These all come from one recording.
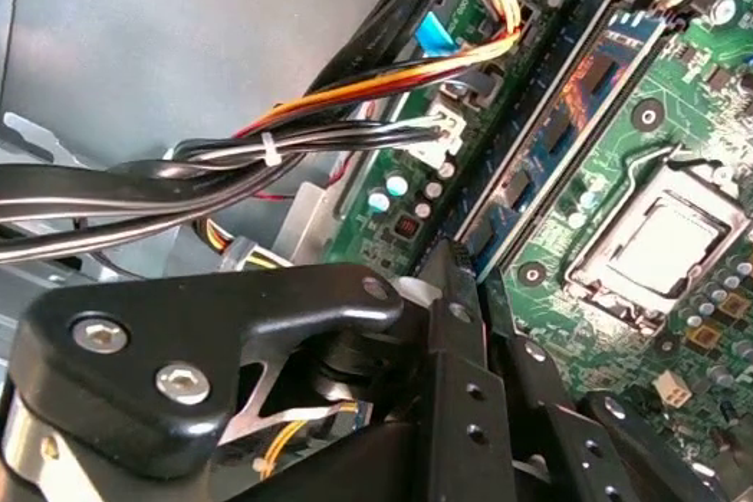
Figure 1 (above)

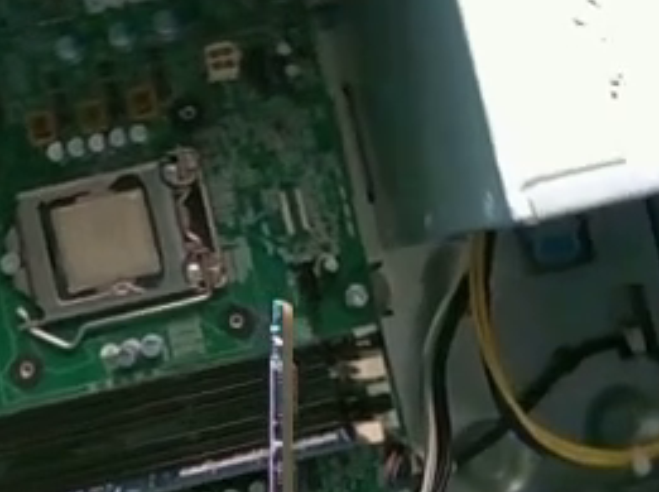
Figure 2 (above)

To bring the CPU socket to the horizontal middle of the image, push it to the right.
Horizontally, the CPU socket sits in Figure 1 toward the right.
